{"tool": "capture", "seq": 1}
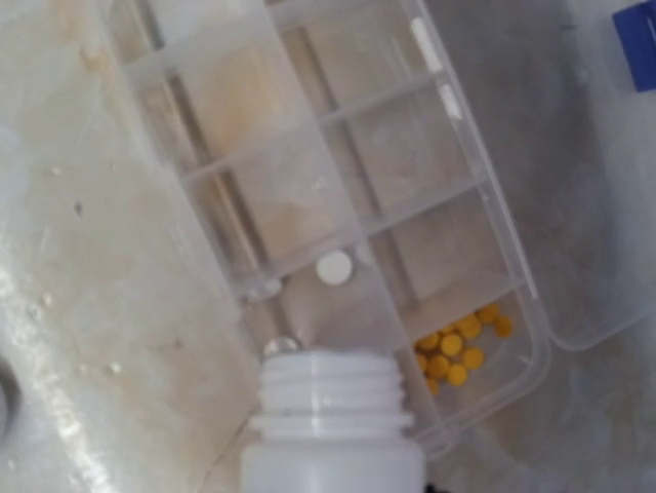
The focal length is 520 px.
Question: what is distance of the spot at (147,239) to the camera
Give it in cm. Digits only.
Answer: 11.7

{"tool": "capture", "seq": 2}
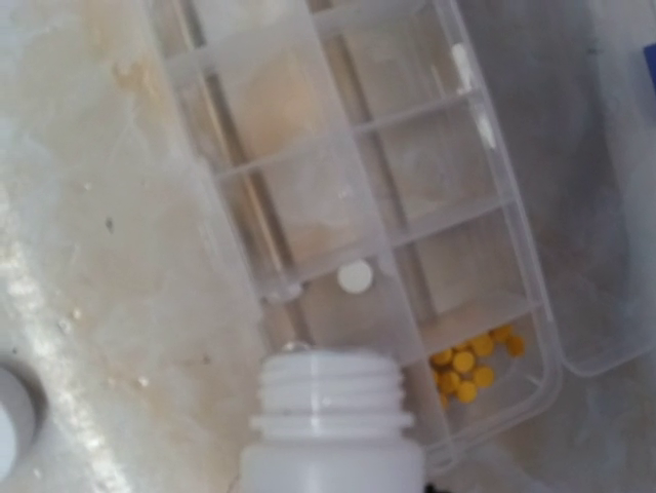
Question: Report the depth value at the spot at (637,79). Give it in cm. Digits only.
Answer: 13.9

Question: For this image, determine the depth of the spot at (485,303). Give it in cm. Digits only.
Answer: 13.5

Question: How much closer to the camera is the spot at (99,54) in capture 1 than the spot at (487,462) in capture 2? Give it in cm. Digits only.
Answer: 2.8

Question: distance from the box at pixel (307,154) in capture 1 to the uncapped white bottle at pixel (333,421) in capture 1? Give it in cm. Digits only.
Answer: 6.4

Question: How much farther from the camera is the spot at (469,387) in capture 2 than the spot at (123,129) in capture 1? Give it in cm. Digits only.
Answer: 2.2

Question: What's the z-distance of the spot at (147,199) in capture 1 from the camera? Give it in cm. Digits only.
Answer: 11.7

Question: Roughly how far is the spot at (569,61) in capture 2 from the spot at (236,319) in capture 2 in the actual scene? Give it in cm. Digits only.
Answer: 11.4

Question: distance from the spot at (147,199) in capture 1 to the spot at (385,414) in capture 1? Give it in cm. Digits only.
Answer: 7.1

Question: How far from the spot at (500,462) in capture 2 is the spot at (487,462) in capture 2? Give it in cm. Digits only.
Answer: 0.4

